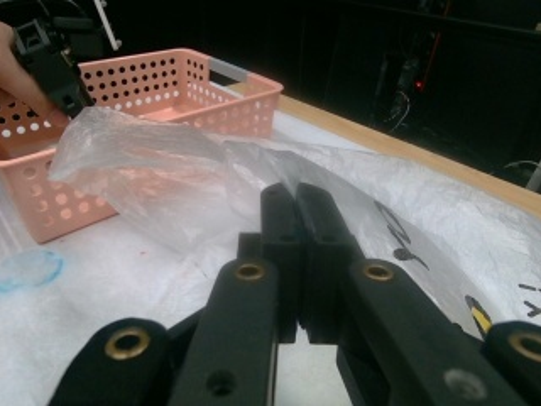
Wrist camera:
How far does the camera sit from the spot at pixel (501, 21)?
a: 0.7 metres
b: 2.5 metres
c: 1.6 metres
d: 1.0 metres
c
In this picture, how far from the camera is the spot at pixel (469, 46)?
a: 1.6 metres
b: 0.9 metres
a
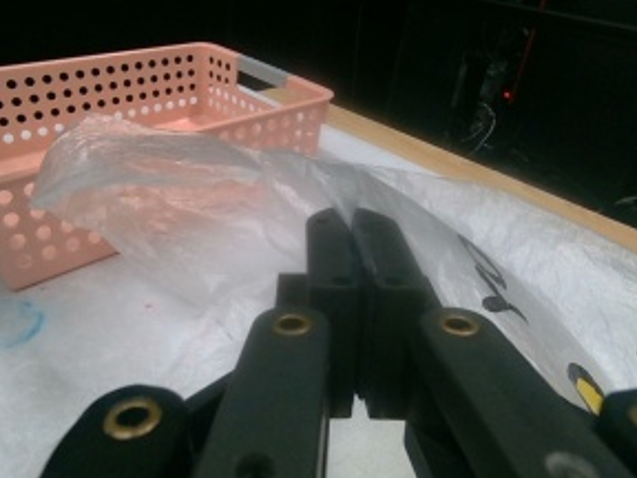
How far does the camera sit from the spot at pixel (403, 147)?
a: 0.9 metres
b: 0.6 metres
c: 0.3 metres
b
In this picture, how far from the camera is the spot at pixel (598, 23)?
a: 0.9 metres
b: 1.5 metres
a
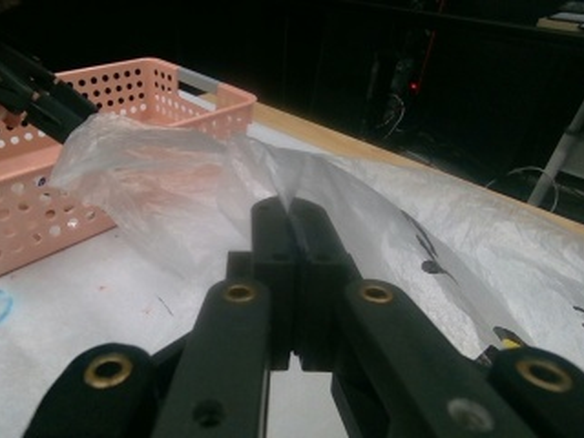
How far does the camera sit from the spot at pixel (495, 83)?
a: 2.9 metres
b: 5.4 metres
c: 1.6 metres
c
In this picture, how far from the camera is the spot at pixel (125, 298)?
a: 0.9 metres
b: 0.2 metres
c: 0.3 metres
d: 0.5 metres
c
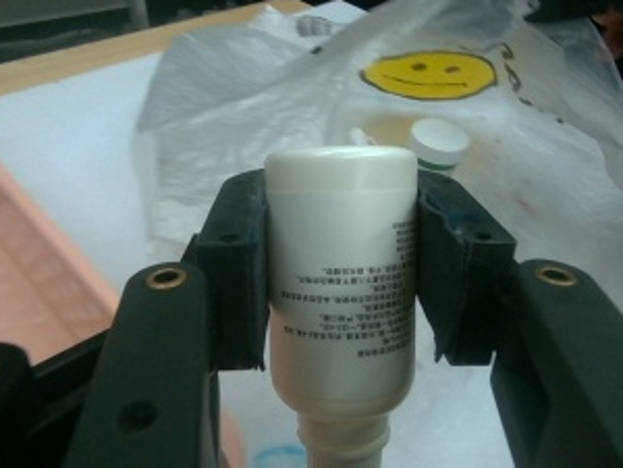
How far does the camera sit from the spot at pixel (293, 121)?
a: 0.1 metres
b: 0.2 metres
b
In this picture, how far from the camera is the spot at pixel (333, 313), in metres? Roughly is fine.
0.1 metres.
